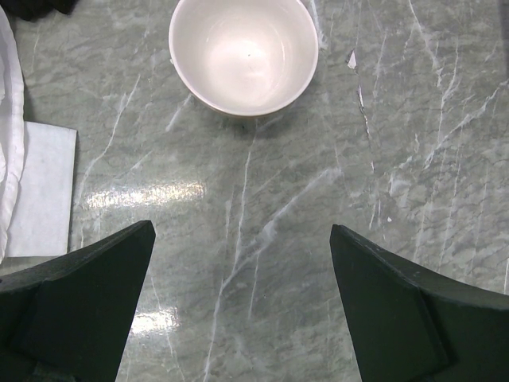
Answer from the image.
<question>Looking at the image, is the white cloth seen at <41, 218> situated on the gripper's left or right?
(A) left
(B) right</question>
<answer>A</answer>
<question>In this picture, how far from the camera is the white cloth seen at <41, 218>?
(A) 6.9 inches
(B) 14.2 inches
(C) 9.9 inches
(D) 20.5 inches</question>
<answer>C</answer>
<question>In the direction the gripper is pointing, how far off is the white bowl seen at <244, 55>?
(A) 8.0 inches
(B) 12.7 inches
(C) 5.0 inches</question>
<answer>A</answer>
